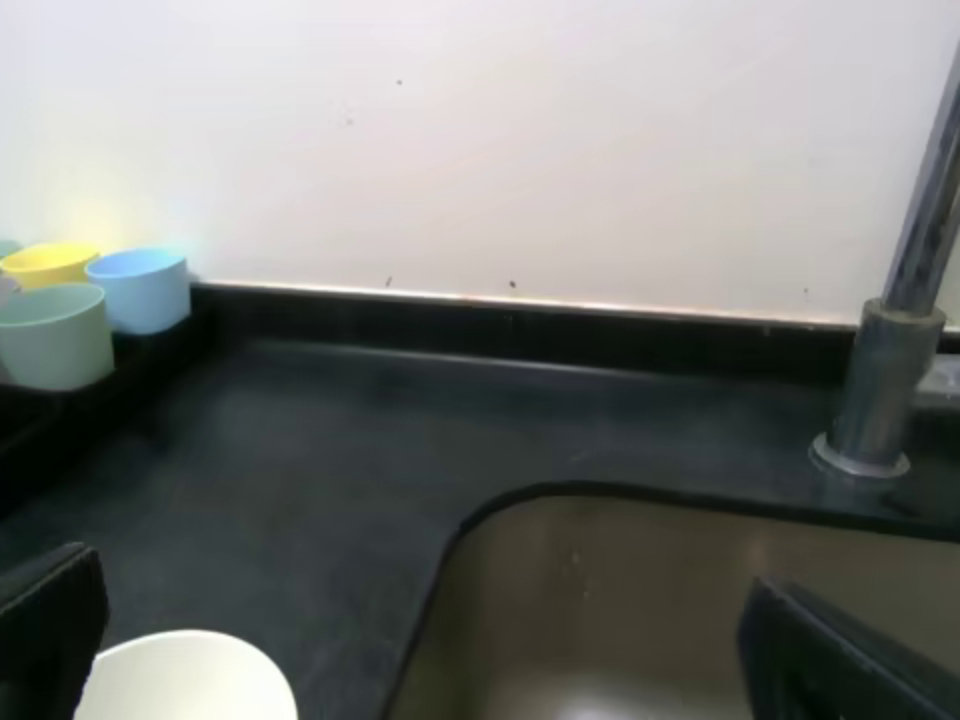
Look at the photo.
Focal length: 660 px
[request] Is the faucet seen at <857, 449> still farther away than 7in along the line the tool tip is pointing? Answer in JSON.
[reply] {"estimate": true}
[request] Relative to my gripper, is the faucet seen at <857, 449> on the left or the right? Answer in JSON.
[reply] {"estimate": "right"}
